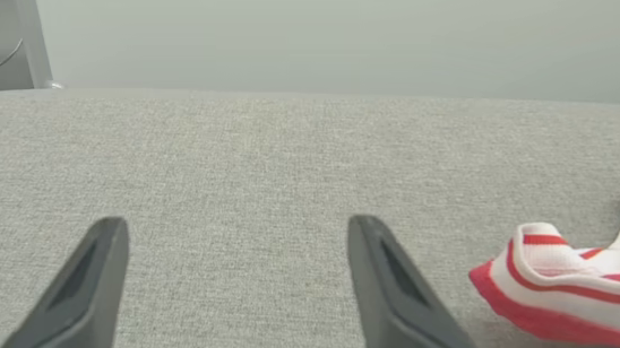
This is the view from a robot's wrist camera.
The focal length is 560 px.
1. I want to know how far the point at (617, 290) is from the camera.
193 millimeters
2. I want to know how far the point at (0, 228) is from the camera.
267 millimeters
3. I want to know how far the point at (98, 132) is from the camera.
357 millimeters
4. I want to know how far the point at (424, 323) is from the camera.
83 millimeters
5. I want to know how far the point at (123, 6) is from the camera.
635 millimeters
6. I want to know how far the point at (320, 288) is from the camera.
246 millimeters
